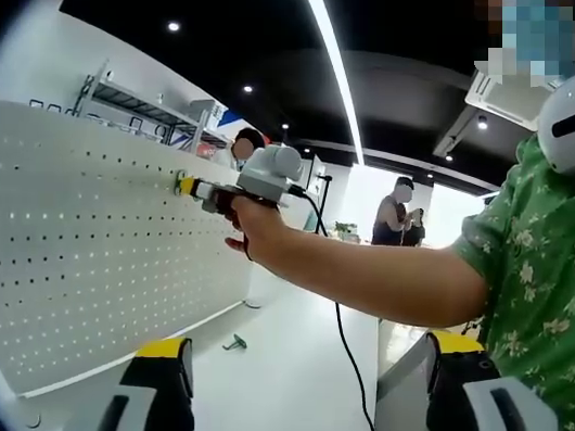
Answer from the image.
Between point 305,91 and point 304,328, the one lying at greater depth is point 305,91.
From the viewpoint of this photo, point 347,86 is 2.28 metres away.
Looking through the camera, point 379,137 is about 4.47 metres away.
